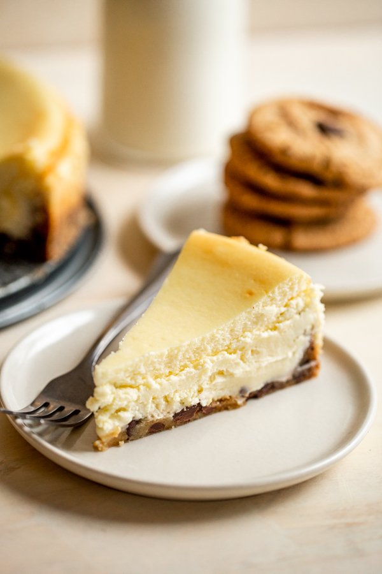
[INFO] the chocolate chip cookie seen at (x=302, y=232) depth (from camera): 56cm
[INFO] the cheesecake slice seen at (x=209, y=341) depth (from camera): 44cm
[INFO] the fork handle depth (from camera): 49cm
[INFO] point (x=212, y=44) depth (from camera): 64cm
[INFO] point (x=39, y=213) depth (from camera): 56cm
